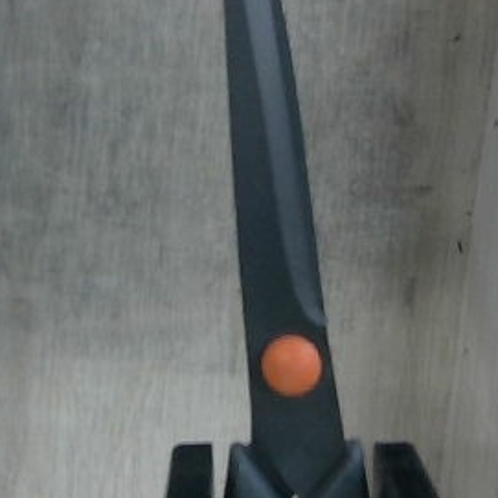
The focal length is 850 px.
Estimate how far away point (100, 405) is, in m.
0.227
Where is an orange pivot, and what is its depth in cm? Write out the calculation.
Pixel: (293, 366)
Opposite edges: (261, 365), (322, 365)
Span in the image = 322 - 261 = 61 px
True span ≈ 1.0 cm
Distance from the camera = focal length * true span / span in the image = 850 * 1.0 / 61 = 13.9 cm
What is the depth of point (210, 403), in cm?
23.3
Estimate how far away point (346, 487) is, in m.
0.143
